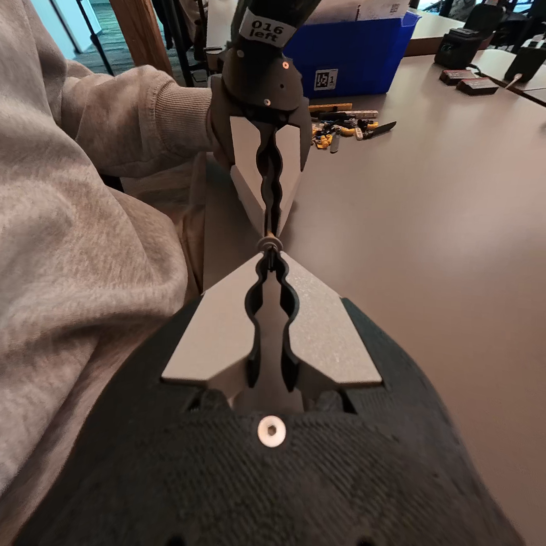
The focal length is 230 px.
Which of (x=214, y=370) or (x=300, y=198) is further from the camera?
(x=300, y=198)

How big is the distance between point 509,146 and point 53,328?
0.532 meters

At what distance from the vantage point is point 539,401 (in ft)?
0.485

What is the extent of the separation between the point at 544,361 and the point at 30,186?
1.145 ft

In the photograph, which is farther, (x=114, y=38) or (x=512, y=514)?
(x=114, y=38)

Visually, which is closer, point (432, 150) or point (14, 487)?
point (14, 487)

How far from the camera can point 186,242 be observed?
252mm

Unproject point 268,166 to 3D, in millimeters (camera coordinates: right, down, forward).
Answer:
(-5, -112, 240)

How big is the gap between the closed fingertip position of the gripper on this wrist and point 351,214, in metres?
0.146

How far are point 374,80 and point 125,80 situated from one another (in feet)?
1.382

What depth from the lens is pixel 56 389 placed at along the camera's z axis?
108 millimetres

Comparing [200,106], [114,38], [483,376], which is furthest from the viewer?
[114,38]

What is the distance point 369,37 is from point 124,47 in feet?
17.271

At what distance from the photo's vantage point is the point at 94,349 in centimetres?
13.9

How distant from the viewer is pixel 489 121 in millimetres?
373

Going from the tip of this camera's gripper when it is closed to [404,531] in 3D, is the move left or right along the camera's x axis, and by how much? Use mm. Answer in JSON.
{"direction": "right", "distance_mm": 22}

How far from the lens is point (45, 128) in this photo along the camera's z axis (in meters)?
0.156

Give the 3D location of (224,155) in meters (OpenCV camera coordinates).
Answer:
(-0.040, -0.098, 0.191)

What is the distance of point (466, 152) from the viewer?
0.321 m

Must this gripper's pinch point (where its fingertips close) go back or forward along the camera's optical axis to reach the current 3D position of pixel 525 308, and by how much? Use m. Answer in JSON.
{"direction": "forward", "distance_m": 0.032}

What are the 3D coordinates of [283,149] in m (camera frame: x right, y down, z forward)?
(0.010, -0.110, 0.203)

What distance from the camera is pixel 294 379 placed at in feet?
0.245

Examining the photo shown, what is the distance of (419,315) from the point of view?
0.185 metres

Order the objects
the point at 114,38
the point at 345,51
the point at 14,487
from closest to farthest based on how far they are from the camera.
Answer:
the point at 14,487, the point at 345,51, the point at 114,38

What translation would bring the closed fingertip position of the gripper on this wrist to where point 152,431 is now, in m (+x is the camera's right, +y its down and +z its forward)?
(-0.026, 0.049, -0.103)

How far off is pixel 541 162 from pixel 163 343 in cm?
48.1

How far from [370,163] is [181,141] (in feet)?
0.814
